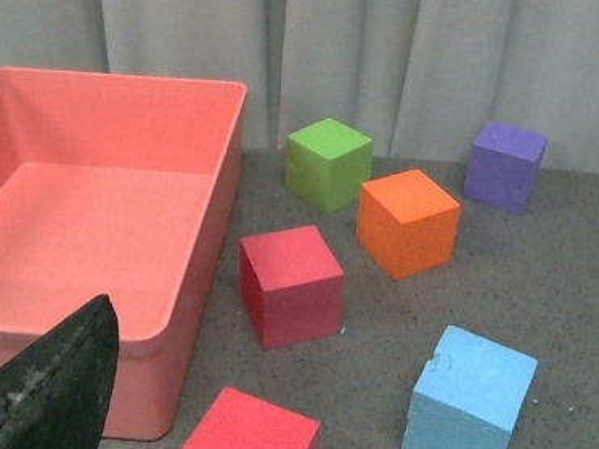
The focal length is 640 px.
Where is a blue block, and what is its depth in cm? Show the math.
Pixel: (474, 382)
Edges: (414, 388), (514, 424)
Size in the image = √((514 − 414)² + (424 − 388)²) = 106 px
Actual size ≈ 5.7 cm
Distance from the camera = focal length × actual size ÷ size in the image = 640 × 5.7 ÷ 106 = 34.4 cm
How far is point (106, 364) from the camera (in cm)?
9.4
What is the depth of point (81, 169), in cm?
65.4
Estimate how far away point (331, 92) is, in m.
0.668
